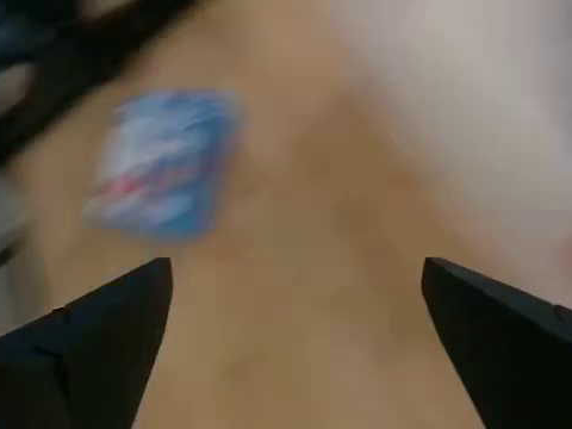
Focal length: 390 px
(1) left or right to line up w/ the red cross seen at <128, 186>?
Solution: Left.
(2) What is the depth gap between the gripper fingertips and the red cross seen at <128, 186>, along the approach direction only?
Solution: About 12.6 inches.
